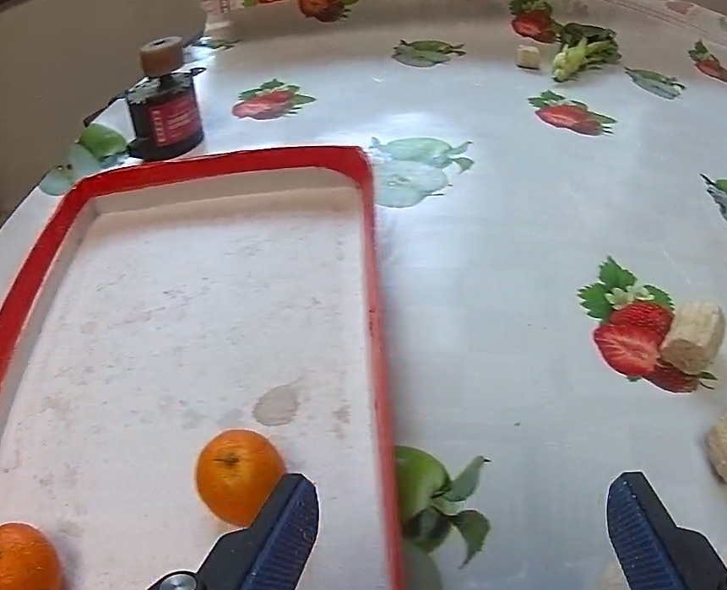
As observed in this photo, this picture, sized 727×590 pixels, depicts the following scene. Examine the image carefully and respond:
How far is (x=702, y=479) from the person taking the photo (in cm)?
18.1

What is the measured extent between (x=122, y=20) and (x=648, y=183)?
154.3 cm

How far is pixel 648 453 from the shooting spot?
19.4cm

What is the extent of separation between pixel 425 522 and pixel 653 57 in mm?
659

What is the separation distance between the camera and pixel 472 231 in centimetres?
30.4

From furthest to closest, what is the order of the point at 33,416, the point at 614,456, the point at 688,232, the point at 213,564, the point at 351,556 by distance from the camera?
1. the point at 688,232
2. the point at 33,416
3. the point at 614,456
4. the point at 351,556
5. the point at 213,564

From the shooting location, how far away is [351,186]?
1.092 ft

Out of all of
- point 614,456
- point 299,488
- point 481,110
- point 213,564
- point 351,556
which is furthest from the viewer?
point 481,110

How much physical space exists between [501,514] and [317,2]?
0.622 meters

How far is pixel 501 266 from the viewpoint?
0.924 ft

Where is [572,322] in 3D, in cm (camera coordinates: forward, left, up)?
(25.0, -10.6, -1.3)

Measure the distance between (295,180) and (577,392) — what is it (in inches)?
8.51

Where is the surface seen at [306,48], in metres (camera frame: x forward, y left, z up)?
(0.558, 0.076, 0.286)

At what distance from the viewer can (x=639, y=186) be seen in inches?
13.40

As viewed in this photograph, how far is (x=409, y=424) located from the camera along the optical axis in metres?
0.215

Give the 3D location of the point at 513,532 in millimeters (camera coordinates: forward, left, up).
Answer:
(177, -55, -90)

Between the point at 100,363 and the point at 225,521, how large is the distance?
0.399 ft

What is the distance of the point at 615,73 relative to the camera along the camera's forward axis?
0.512 meters

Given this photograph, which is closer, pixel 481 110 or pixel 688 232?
pixel 688 232

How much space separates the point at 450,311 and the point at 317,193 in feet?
0.418

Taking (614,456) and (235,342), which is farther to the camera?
(235,342)

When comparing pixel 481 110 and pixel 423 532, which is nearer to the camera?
pixel 423 532

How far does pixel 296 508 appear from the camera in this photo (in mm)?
103
